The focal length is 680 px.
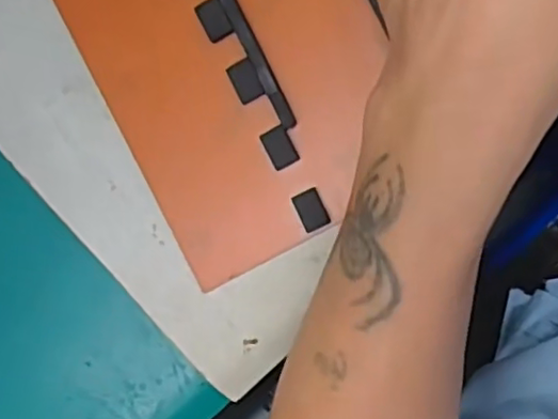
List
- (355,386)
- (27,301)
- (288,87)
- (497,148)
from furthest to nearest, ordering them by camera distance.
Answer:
(27,301) → (288,87) → (355,386) → (497,148)

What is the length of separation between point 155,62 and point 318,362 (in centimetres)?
13.4

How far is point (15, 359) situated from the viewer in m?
0.559

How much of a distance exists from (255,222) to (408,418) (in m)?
0.093

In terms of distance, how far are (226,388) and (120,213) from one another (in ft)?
0.274

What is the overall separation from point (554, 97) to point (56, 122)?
0.198 m

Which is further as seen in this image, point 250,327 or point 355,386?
point 250,327

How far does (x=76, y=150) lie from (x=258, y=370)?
0.387ft

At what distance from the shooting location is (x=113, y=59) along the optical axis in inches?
10.84

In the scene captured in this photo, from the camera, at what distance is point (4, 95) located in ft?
0.943

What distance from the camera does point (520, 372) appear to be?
1.106 feet

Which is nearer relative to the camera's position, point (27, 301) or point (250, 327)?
point (250, 327)

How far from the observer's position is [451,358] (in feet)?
0.772

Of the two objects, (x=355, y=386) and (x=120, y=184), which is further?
(x=120, y=184)

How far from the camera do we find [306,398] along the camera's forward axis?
229 mm

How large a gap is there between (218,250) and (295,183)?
0.136ft

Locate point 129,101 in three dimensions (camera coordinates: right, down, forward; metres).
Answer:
(-0.060, -0.043, 0.274)

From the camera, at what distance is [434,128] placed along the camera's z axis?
0.188m

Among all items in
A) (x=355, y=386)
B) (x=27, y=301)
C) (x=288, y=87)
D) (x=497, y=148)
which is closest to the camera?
(x=497, y=148)

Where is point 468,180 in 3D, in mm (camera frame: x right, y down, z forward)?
(53, -8, 185)

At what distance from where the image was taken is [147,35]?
0.892 ft

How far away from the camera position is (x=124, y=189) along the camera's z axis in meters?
0.283

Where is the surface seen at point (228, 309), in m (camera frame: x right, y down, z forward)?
(-0.020, 0.040, 0.273)
